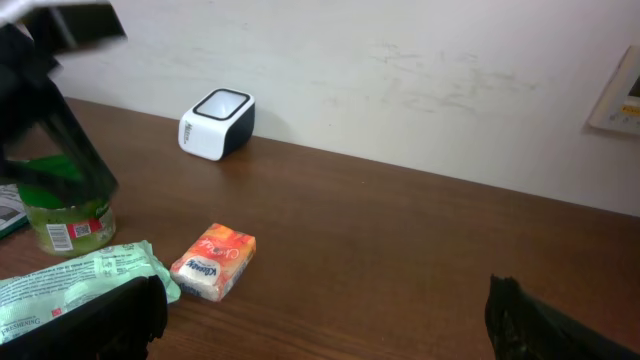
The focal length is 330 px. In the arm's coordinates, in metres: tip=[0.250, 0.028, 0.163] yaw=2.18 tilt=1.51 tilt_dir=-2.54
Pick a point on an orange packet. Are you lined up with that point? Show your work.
Orange packet: pixel (207, 270)
Where the gripper would land if it went straight down: below the image
Error right in the image ≈ -0.083 m
Error up in the image ≈ 0.154 m
Image right, in the arm's axes = (cos(yaw), sin(yaw)) = (cos(2.18), sin(2.18)) = (-0.572, 0.820)
Image up, in the arm's axes = (-sin(yaw), cos(yaw)) = (-0.820, -0.572)
Move = error right × image right + error up × image up = -0.083 × (-0.572, 0.820) + 0.154 × (-0.820, -0.572) = (-0.079, -0.156) m
Goal = tip + move = (0.250, 0.028) + (-0.079, -0.156) = (0.171, -0.128) m
Distance to move = √((-0.079)² + (-0.156)²) = 0.175 m
Lined up (within 0.02 m)? 0.175 ≥ 0.02, so no
